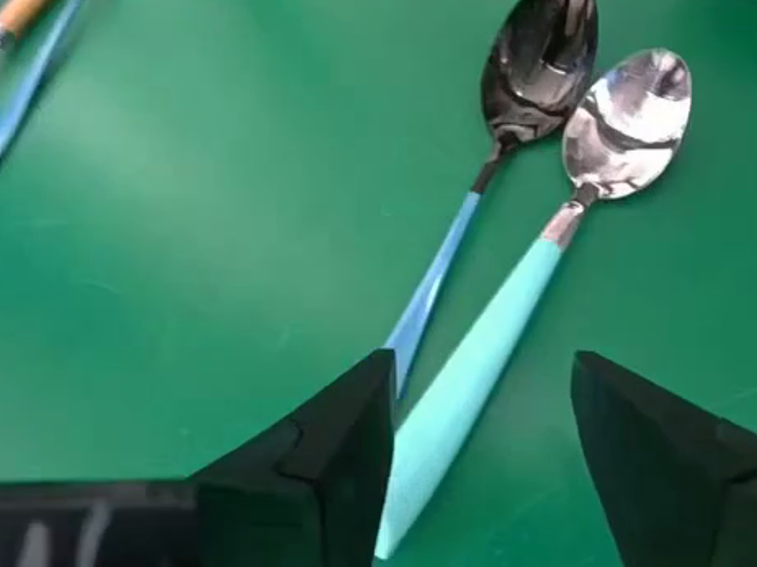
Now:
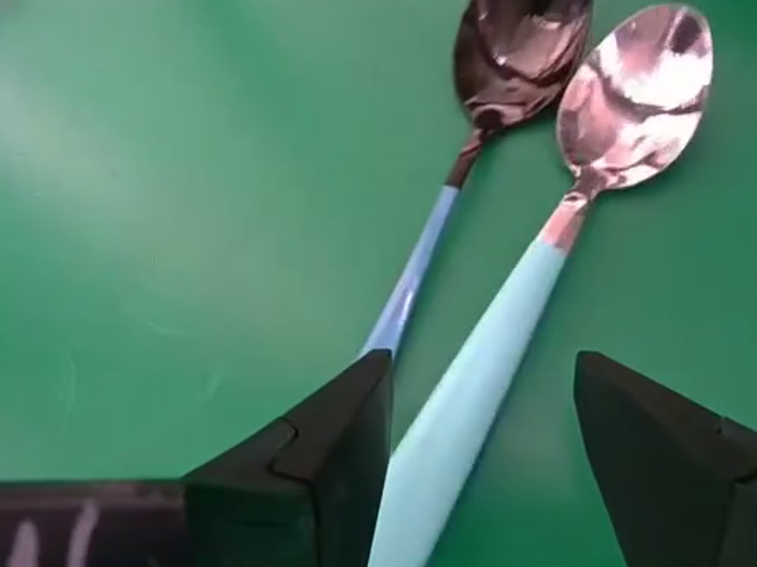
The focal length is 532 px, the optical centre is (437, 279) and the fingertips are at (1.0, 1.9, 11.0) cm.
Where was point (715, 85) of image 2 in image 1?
[693, 118]
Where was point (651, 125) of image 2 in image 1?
[634, 153]
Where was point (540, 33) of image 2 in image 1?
[550, 74]
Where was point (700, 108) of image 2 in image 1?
[674, 144]
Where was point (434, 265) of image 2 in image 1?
[458, 256]
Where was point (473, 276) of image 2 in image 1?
[489, 263]
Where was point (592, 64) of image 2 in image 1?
[589, 104]
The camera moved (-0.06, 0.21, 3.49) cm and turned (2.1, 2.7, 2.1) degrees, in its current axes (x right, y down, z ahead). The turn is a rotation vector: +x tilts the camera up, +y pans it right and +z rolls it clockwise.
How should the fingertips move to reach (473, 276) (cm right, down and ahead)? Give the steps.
Same point in image 1: (489, 263)
Lens distortion: small
Without the rotation = (489, 263) rotated by (-2.1, -2.7, -2.1) degrees = (464, 281)
Shift in x = 464 − 473 = -9 px, too small to triangulate
Estimated depth ≈ 14.3 cm
Right of the camera = (x − centre x) × depth / focal length = (473 − 437) × 14.3 / 532 = 1.0 cm
Down from the camera = (y − centre y) × depth / focal length = (276 − 279) × 14.3 / 532 = -0.1 cm
From the fingertips = (right, down, depth) − fingertips = (1.0, -0.1, 14.3) − (1.0, 1.9, 11.0) = (0.0, -2.0, 3.3) cm
Between the fingers? no
